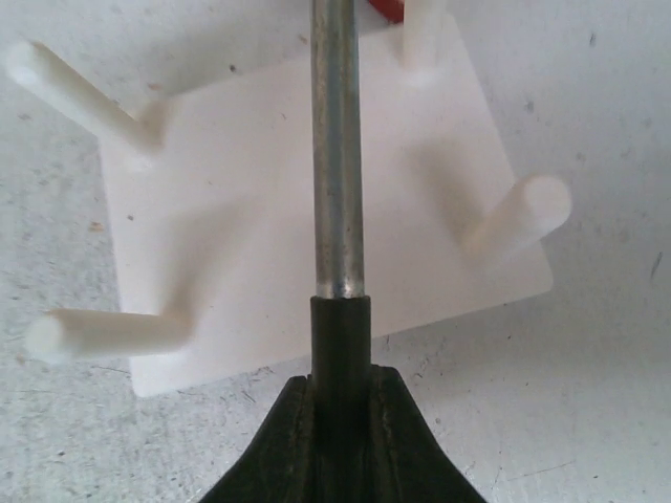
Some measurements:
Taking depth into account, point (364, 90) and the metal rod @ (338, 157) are 10 cm apart.
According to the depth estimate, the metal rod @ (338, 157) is 8 cm from the camera.
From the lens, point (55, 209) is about 19 cm away.
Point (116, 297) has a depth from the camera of 17 cm.
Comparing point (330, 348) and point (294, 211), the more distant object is point (294, 211).
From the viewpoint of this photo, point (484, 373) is 15 cm away.
